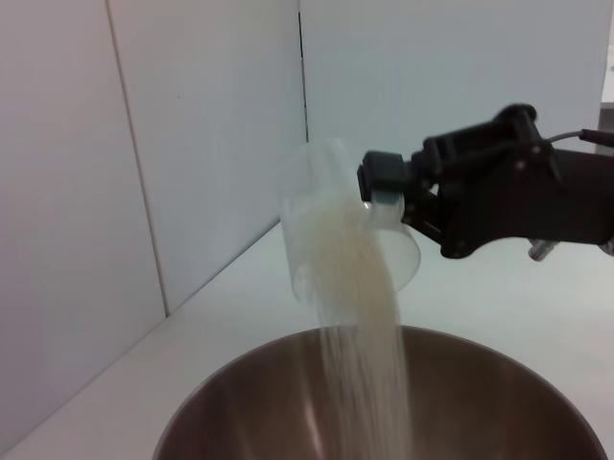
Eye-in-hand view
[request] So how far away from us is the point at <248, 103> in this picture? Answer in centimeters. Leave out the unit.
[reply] 70.0
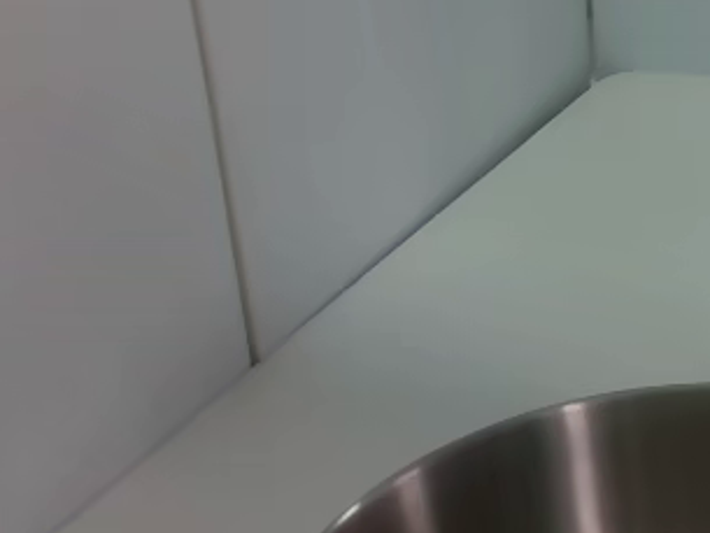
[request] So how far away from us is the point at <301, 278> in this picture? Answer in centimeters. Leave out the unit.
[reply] 63.8
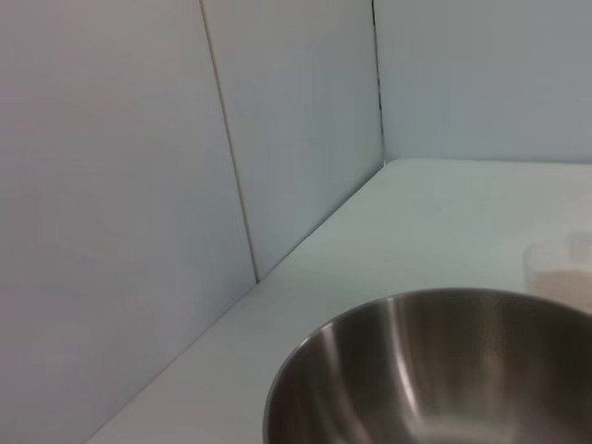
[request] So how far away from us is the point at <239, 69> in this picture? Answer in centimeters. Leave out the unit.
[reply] 54.9
